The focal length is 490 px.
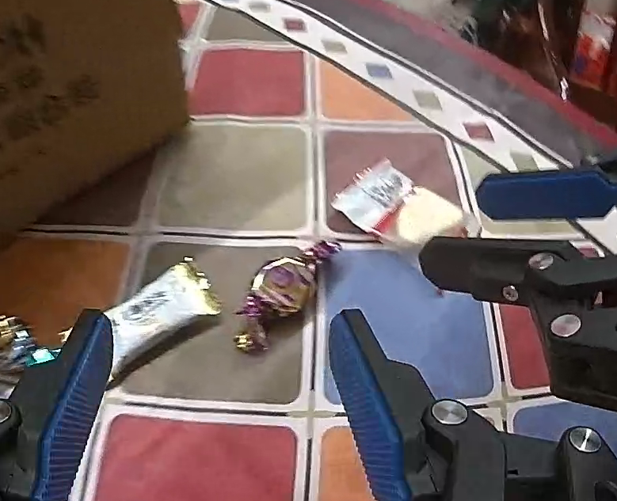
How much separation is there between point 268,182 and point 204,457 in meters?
0.13

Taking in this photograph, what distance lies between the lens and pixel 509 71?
0.29 meters

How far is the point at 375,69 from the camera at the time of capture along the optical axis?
0.28m

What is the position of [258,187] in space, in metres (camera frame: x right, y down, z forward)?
(-0.023, -0.029, 0.223)

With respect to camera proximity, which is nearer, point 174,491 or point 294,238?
point 174,491

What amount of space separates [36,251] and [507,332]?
0.20 m

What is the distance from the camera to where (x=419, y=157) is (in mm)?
242

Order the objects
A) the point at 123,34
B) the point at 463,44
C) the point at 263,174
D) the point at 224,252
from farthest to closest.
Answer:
the point at 463,44 > the point at 263,174 > the point at 224,252 > the point at 123,34

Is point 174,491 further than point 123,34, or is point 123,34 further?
point 123,34

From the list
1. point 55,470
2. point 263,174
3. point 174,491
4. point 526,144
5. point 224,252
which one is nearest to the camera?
point 55,470

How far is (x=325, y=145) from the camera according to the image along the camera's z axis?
0.24 m

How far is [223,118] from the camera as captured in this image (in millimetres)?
249

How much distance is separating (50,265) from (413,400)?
6.57 inches

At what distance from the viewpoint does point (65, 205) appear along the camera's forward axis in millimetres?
209

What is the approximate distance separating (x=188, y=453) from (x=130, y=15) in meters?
0.17

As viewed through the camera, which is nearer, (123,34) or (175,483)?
(175,483)

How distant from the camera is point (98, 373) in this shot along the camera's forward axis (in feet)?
0.33

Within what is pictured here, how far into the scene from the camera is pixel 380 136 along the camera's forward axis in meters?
0.25

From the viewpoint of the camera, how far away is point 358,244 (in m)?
0.21

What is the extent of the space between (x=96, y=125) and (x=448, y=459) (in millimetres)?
184

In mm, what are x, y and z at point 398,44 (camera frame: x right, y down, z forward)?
(64, -134, 301)

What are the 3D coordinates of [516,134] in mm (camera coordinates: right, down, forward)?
(122, -62, 258)
